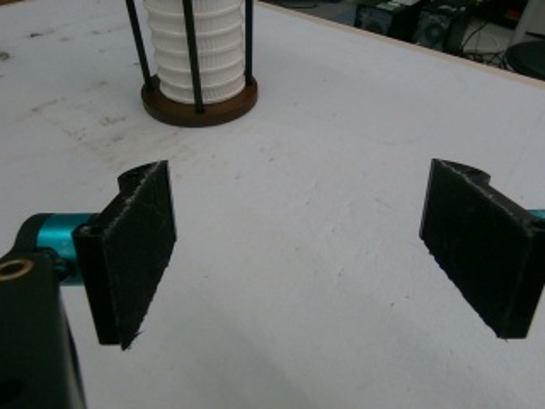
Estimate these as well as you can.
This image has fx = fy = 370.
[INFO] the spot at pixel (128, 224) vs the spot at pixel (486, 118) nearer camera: The spot at pixel (128, 224).
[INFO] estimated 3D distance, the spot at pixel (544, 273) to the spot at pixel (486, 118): 310 millimeters.
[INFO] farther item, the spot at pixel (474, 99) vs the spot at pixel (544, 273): The spot at pixel (474, 99).
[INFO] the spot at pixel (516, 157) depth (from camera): 292 millimeters.
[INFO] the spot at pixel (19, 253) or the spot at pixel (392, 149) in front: The spot at pixel (19, 253).
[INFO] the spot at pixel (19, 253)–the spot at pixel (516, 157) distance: 331 millimeters.
